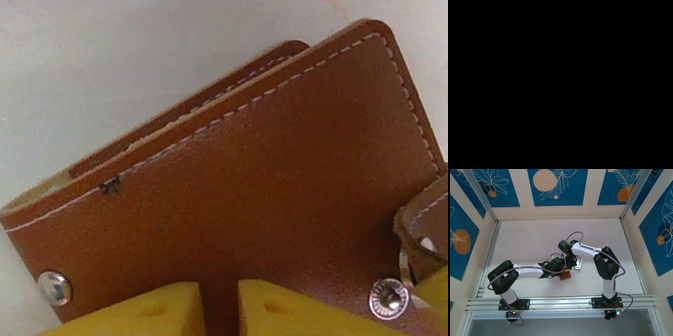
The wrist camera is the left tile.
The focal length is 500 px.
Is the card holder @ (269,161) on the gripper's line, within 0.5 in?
no
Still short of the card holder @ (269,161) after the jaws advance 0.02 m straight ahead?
no
